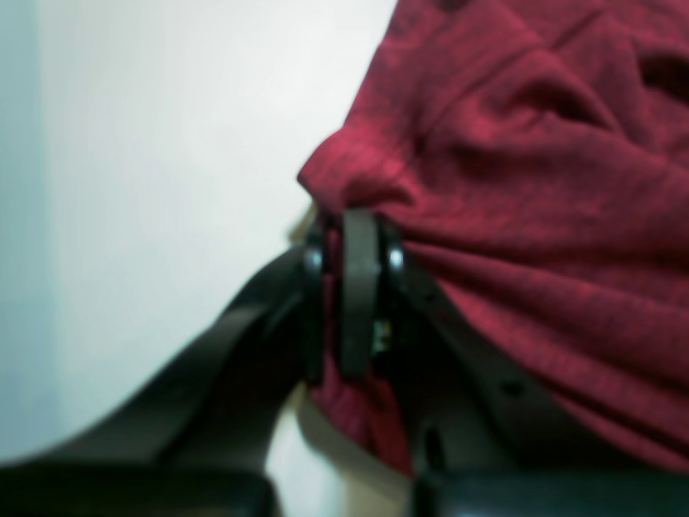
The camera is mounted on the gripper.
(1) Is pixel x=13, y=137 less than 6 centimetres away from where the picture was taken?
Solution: No.
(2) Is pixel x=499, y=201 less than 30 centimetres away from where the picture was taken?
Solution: Yes.
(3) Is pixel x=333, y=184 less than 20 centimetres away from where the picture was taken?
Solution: Yes.
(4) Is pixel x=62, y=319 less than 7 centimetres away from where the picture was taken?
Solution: No.
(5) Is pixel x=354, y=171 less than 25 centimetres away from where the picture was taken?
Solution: Yes.
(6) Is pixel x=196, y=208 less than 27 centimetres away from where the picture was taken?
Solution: Yes.
